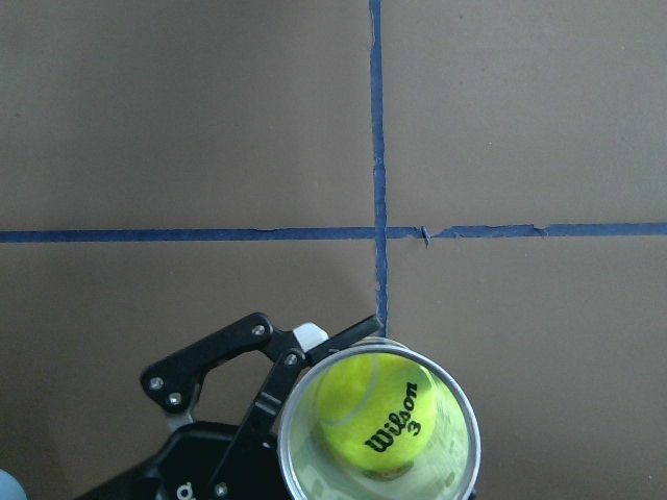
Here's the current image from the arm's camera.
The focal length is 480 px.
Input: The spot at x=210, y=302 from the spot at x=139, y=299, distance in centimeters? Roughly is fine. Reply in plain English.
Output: The real-world distance between the spot at x=210, y=302 and the spot at x=139, y=299 is approximately 6 cm.
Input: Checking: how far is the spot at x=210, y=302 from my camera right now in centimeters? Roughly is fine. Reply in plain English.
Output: The spot at x=210, y=302 lies at roughly 41 cm from the camera.
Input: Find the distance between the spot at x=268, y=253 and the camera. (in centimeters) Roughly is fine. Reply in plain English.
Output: The spot at x=268, y=253 sits 41 cm from the camera.
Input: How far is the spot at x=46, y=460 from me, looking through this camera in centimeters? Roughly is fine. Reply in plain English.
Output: The camera is separated from the spot at x=46, y=460 by 40 cm.
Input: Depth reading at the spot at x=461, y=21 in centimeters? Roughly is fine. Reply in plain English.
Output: Measured from the camera, the spot at x=461, y=21 is 41 cm away.
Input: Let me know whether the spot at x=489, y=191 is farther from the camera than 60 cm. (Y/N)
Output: N
